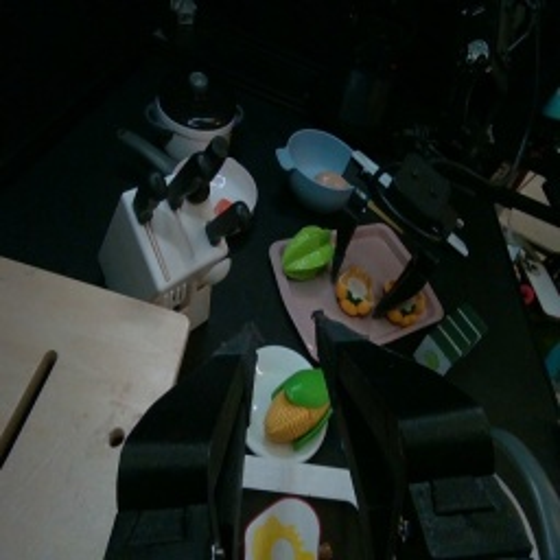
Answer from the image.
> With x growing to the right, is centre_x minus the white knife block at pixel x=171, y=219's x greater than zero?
yes
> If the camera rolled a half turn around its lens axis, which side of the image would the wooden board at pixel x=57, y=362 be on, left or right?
right
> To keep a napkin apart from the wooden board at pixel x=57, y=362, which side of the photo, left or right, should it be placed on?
right
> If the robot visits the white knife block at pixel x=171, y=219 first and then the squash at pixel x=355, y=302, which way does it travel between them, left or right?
right
